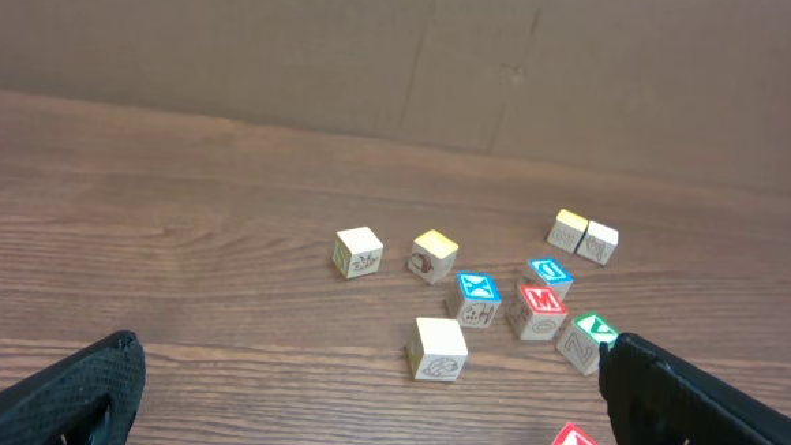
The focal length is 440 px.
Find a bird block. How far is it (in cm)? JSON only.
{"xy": [475, 296], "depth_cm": 33.7}
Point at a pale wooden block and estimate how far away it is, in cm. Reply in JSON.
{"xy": [437, 347], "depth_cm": 28.8}
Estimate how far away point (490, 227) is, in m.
0.489
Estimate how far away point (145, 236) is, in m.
0.366
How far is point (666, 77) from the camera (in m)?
0.641
